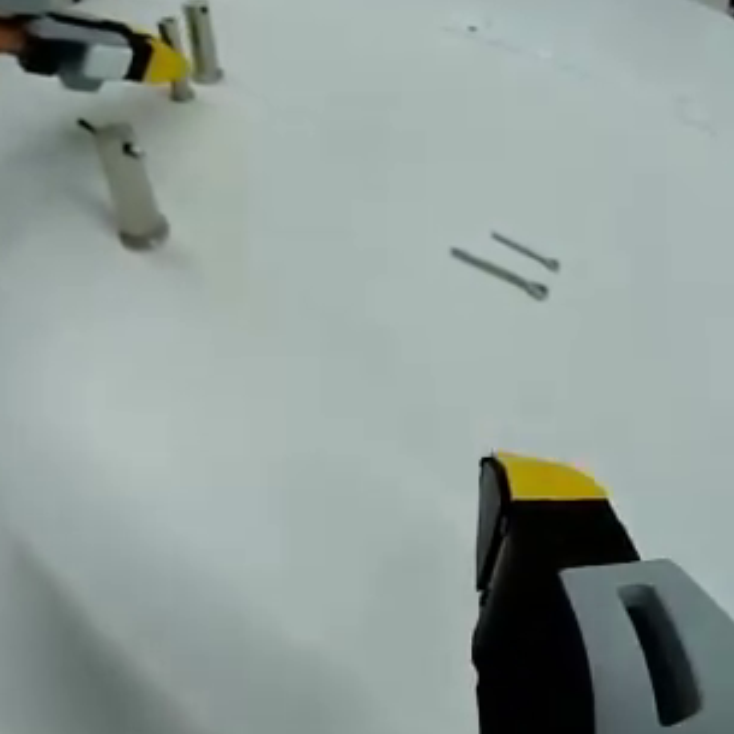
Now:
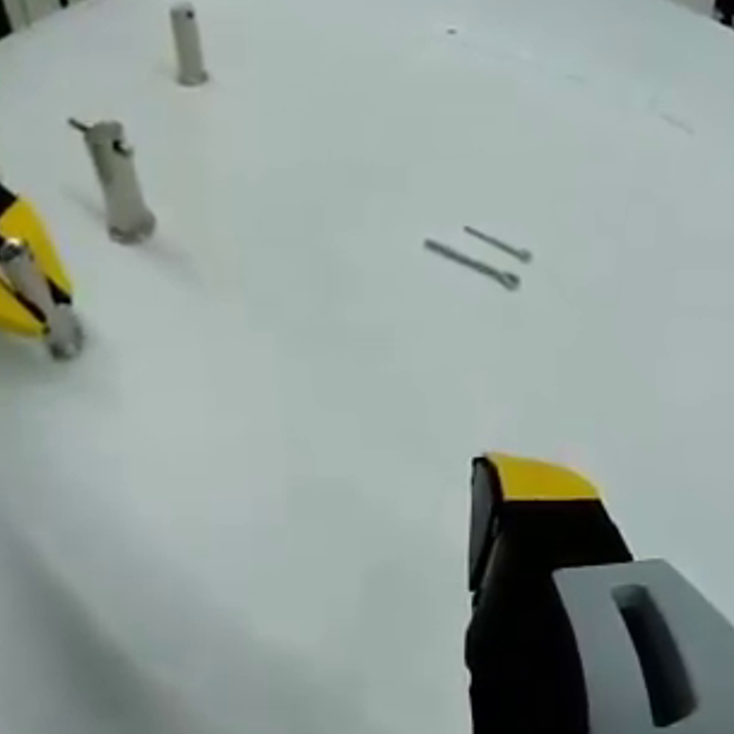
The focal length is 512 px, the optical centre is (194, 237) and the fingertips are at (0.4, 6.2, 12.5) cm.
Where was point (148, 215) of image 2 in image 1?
[160, 220]
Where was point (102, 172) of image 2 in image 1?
[112, 175]
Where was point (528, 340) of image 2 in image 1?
[553, 351]
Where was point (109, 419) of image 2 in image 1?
[114, 420]
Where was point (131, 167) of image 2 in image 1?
[142, 170]
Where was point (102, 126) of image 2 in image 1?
[111, 127]
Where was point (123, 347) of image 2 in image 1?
[132, 350]
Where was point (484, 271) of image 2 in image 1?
[511, 280]
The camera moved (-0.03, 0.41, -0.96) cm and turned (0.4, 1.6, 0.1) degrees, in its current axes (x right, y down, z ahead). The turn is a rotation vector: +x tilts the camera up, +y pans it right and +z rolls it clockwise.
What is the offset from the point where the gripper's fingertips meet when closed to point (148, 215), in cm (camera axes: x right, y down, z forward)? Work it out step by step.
Same point in image 1: (160, 220)
Lens distortion: small
Without the rotation = (160, 220) rotated by (-0.4, -1.6, -0.1) degrees = (146, 224)
Shift in y = 224 - 215 = 9 px, too small to triangulate
Depth by eye ≈ 27.5 cm
Right of the camera = (x - centre x) · depth / focal length = (148 - 194) · 27.5 / 512 = -2.5 cm
Down from the camera = (y - centre y) · depth / focal length = (215 - 237) · 27.5 / 512 = -1.2 cm
From the fingertips = (right, down, depth) - fingertips = (-2.5, -1.2, 27.5) - (0.4, 6.2, 12.5) = (-2.9, -7.4, 15.0) cm
Would the fingertips close on that exact spot? no
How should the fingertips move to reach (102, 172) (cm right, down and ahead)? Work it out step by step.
Same point in image 1: (112, 175)
Lens distortion: small
Without the rotation = (112, 175) rotated by (-0.4, -1.6, -0.1) degrees = (97, 178)
Shift in y = 178 - 172 = 6 px, too small to triangulate
Depth by eye ≈ 24.9 cm
Right of the camera ≈ -4.6 cm
Down from the camera ≈ -3.3 cm
From the fingertips = (right, down, depth) - fingertips = (-4.6, -3.3, 24.9) - (0.4, 6.2, 12.5) = (-5.0, -9.5, 12.4) cm
Would the fingertips close on that exact spot? no
